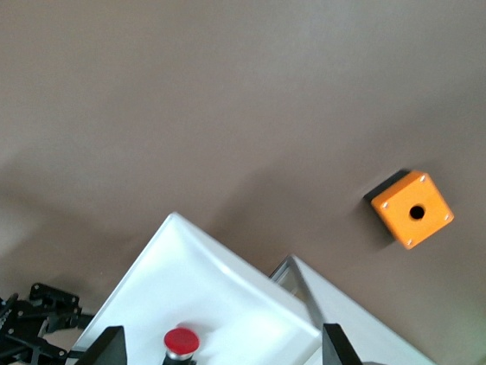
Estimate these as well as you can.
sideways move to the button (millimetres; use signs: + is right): -56
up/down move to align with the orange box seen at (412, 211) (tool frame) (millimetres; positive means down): -24
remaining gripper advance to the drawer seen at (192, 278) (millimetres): 197
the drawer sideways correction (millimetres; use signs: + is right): -45
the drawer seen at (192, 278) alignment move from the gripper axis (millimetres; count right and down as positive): [-45, 38]
